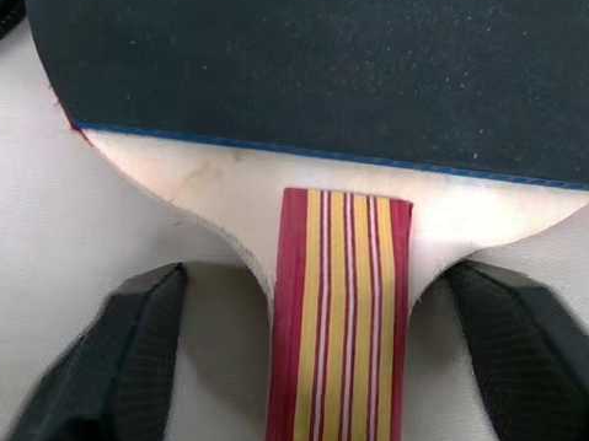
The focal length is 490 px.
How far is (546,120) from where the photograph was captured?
0.102 metres

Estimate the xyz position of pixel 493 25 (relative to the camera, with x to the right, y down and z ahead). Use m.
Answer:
(0.039, -0.039, 0.099)

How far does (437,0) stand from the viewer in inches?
3.85

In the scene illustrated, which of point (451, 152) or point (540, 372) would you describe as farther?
point (451, 152)

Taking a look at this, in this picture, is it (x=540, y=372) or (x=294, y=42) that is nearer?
(x=540, y=372)

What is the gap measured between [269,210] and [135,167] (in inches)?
1.09

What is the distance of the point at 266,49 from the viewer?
0.094m

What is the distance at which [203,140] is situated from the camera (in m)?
0.095

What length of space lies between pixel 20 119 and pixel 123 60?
0.040m

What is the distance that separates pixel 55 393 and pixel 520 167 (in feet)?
0.309

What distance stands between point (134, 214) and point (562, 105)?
3.72 inches

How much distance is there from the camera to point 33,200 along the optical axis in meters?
0.109

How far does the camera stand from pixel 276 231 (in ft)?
0.311

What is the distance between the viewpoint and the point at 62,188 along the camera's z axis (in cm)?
11.0

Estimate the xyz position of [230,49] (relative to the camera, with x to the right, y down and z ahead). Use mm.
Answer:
(-12, -33, 94)

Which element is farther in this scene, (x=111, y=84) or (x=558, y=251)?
(x=558, y=251)

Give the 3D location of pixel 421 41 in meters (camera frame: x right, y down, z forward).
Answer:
(0.025, -0.035, 0.098)

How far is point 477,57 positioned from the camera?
9.9cm

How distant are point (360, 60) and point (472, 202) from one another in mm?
36

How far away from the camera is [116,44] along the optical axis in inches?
3.59
